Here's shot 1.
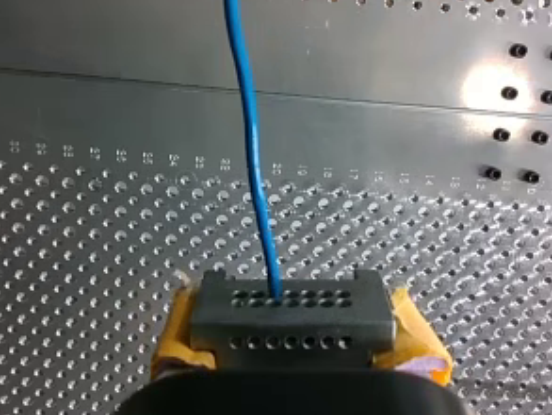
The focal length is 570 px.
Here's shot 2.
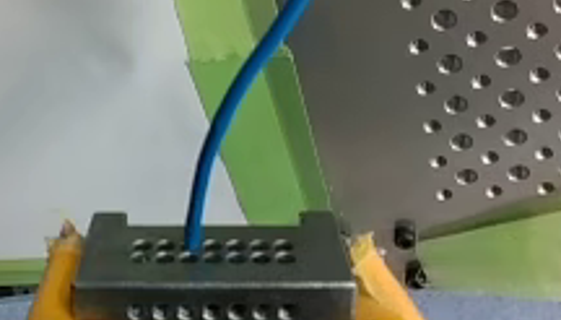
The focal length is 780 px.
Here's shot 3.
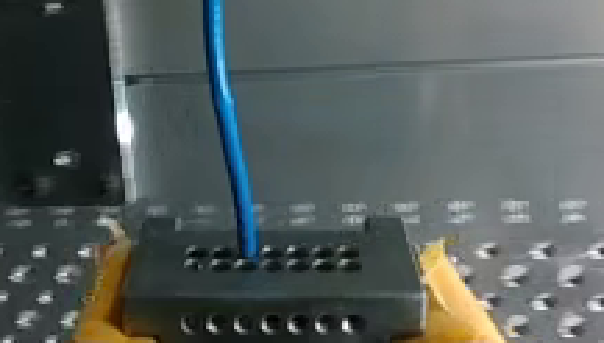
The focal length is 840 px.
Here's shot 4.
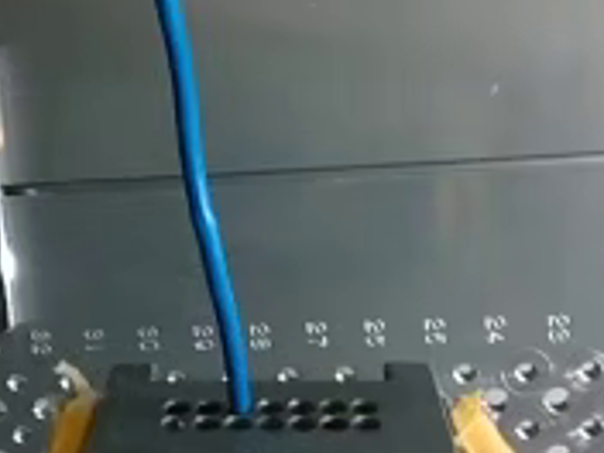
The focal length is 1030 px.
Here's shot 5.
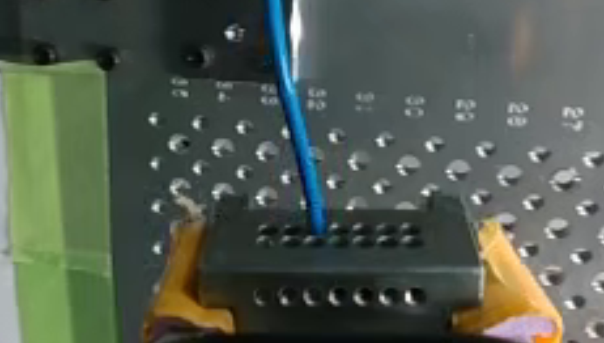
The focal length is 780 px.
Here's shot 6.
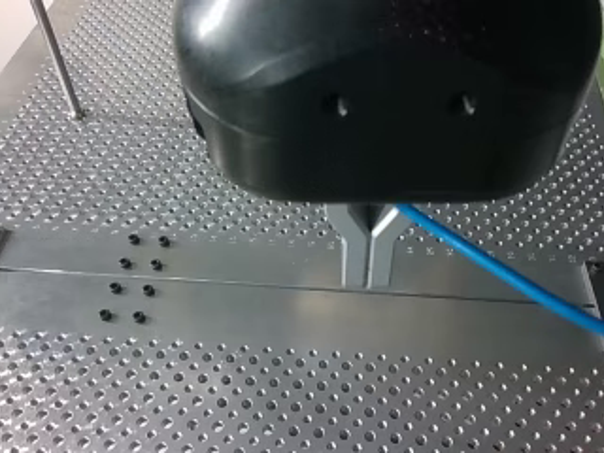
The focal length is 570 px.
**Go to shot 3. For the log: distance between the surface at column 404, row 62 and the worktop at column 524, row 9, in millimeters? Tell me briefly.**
About 45 mm.

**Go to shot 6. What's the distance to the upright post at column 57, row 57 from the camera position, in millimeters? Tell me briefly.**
Depth: 660 mm.

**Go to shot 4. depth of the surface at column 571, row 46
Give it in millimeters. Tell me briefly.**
Roughly 333 mm.

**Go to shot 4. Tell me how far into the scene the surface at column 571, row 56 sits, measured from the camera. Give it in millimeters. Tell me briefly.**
Somewhere near 333 mm.

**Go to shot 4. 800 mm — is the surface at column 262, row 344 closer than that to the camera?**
yes

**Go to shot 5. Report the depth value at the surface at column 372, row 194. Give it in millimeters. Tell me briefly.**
Its depth is about 325 mm.

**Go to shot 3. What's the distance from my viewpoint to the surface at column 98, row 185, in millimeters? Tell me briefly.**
It's roughly 330 mm from the lens.

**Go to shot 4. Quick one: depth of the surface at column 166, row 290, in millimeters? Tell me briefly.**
Roughly 358 mm.

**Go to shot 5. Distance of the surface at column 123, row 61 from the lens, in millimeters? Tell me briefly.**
It's roughly 336 mm from the lens.

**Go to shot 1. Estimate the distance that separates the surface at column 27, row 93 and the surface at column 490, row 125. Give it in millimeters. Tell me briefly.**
About 347 mm apart.

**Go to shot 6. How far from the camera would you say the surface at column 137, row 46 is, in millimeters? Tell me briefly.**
Approximately 827 mm.

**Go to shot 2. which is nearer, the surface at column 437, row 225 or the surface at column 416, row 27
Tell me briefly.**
The surface at column 416, row 27 is closest.

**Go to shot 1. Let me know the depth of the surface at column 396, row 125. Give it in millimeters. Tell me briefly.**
Looks like 431 mm.

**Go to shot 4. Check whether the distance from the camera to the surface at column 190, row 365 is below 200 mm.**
no

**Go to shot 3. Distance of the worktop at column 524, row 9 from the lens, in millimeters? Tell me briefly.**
302 mm.

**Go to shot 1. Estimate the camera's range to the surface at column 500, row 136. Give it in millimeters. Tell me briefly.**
428 mm or so.

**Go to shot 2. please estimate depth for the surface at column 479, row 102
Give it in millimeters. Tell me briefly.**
Roughly 317 mm from the viewpoint.

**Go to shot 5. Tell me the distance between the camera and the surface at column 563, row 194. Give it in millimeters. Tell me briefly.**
Maybe 304 mm.

